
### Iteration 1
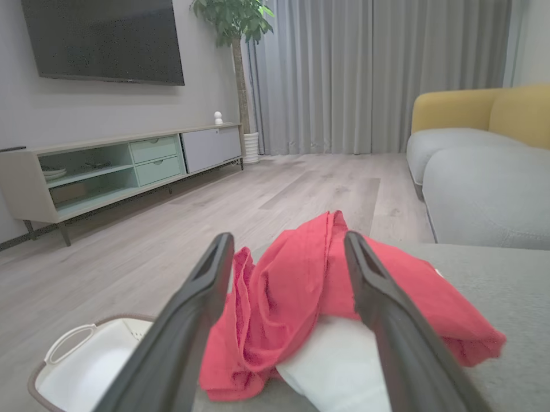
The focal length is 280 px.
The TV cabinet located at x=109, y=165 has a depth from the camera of 1.8 meters.
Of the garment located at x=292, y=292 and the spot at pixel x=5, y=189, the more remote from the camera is the spot at pixel x=5, y=189.
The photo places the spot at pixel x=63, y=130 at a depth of 1.8 meters.
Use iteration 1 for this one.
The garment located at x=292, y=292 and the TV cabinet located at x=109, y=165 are 2.0 meters apart.
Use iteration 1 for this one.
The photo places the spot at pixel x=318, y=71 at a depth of 3.5 meters.

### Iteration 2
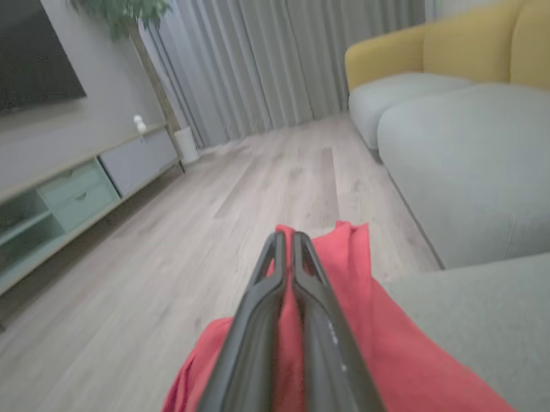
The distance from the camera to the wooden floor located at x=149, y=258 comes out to 1.4 meters.
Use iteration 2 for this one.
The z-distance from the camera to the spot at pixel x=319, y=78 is 3.3 meters.
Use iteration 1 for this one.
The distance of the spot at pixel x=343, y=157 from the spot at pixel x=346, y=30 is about 1.5 meters.
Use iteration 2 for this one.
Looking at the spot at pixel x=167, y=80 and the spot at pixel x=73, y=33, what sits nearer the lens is the spot at pixel x=73, y=33.
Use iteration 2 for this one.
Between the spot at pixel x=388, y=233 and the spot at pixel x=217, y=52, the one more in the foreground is the spot at pixel x=388, y=233.
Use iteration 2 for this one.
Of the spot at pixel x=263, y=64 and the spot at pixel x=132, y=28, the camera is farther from the spot at pixel x=263, y=64.
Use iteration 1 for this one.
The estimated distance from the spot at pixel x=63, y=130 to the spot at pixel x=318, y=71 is 2.8 meters.
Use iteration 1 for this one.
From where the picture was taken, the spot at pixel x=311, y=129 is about 3.8 meters away.
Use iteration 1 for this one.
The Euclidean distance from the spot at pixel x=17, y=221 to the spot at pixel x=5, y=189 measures 0.2 meters.
